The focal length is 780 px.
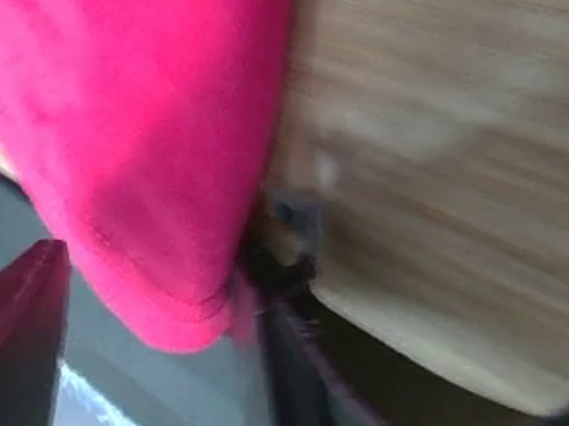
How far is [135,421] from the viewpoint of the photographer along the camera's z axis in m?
0.284

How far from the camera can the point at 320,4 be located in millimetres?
96

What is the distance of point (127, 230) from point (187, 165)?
2.8 centimetres

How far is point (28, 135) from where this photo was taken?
0.495 ft

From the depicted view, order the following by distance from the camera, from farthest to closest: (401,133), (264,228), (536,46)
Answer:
(264,228) → (401,133) → (536,46)

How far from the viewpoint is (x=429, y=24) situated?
87 mm

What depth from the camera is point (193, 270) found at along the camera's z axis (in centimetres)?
14.1

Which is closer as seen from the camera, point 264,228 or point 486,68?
point 486,68

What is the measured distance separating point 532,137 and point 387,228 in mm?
32

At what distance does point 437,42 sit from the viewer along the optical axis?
88mm

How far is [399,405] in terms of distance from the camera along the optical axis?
0.260 ft

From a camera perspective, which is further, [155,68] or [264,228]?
[264,228]

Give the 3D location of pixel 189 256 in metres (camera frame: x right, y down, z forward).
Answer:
(-0.017, 0.008, 0.139)

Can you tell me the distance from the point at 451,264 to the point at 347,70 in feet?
0.103

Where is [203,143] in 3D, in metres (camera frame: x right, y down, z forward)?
(-0.013, -0.011, 0.118)

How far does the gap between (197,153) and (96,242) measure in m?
0.043

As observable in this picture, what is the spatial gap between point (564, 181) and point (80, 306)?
0.602 ft

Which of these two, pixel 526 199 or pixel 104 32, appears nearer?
pixel 526 199

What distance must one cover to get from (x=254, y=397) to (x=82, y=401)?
9.25 inches

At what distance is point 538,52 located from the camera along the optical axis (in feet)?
0.266

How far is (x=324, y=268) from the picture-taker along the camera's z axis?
0.449ft

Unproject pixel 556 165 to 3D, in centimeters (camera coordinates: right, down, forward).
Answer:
(2.9, -0.5, 8.9)

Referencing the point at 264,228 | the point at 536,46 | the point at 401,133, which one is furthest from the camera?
the point at 264,228
